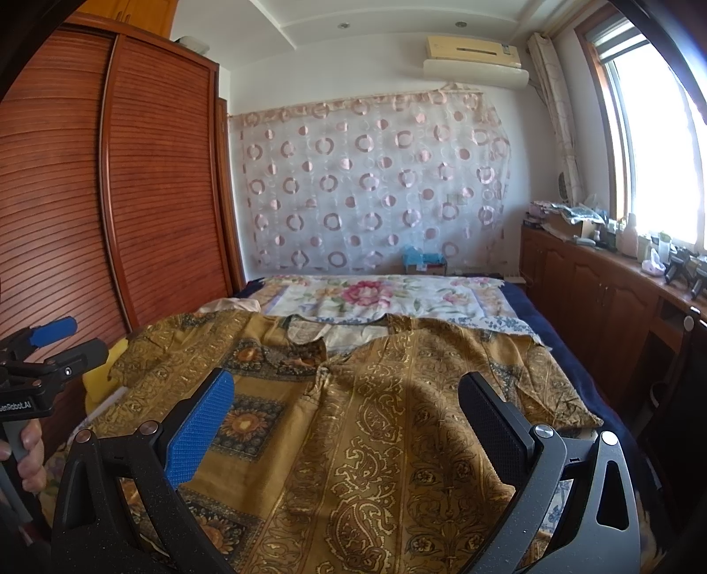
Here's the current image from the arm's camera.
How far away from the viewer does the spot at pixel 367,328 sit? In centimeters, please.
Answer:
46.9 cm
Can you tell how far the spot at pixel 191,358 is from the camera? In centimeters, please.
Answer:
37.8 cm
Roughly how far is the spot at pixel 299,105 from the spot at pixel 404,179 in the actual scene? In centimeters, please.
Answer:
106.3 cm
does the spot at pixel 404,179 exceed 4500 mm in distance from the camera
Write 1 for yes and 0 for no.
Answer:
0
